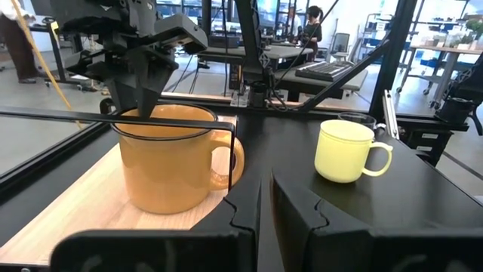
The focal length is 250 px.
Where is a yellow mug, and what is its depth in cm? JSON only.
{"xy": [344, 144], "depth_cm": 38.5}
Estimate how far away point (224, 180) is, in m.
0.309
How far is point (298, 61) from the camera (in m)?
1.331
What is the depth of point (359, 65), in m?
0.694
